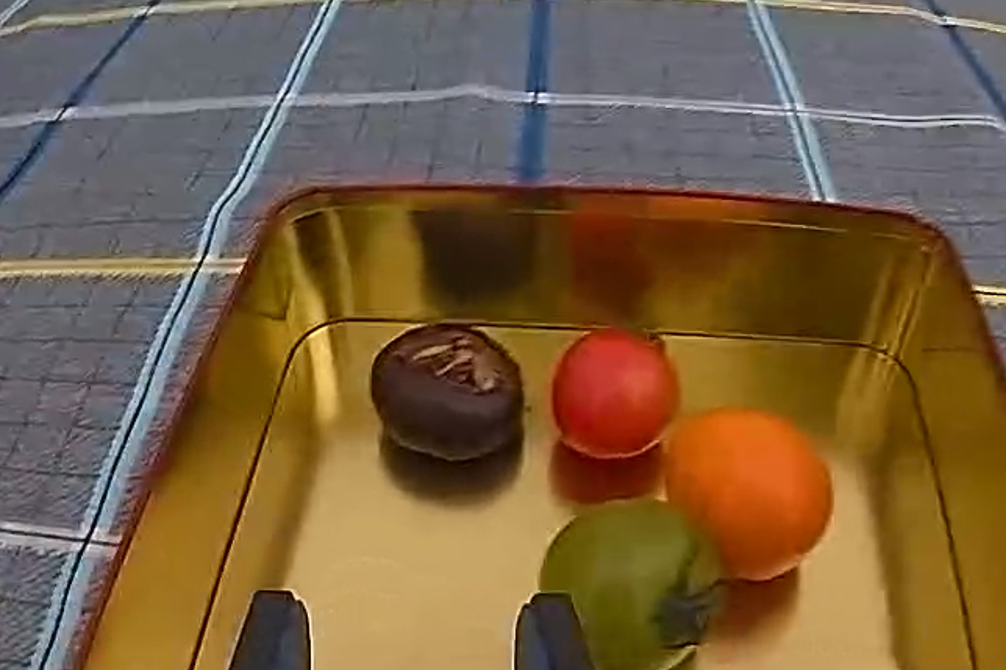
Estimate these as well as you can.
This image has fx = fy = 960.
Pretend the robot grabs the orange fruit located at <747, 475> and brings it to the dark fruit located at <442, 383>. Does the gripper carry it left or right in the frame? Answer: Left.
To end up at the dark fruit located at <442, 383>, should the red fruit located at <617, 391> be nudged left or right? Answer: Left.
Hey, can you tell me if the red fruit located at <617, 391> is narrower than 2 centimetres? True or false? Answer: False.
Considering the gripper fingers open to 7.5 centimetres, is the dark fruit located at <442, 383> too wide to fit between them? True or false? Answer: False.
